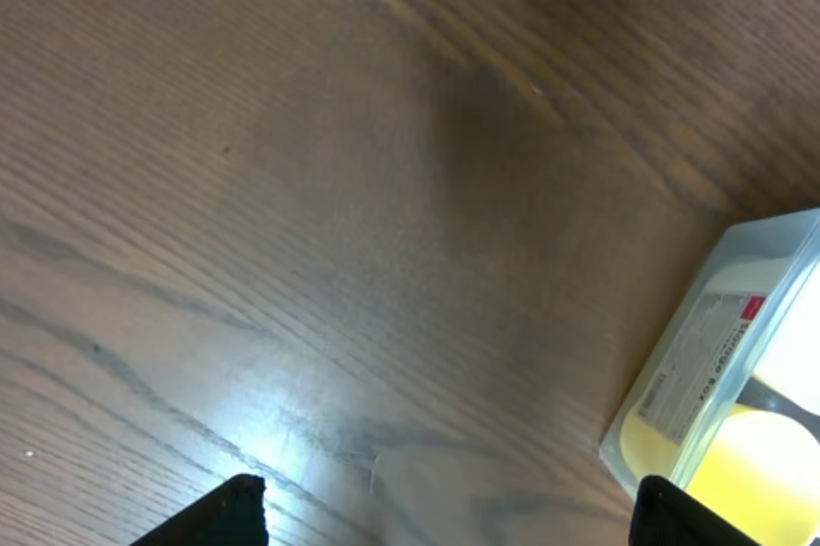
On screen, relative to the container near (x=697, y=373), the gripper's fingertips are lower.
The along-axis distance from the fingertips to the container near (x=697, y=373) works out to 15.4 centimeters.
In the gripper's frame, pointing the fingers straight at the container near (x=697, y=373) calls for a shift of 12.4 centimeters to the right and 7.3 centimeters down.
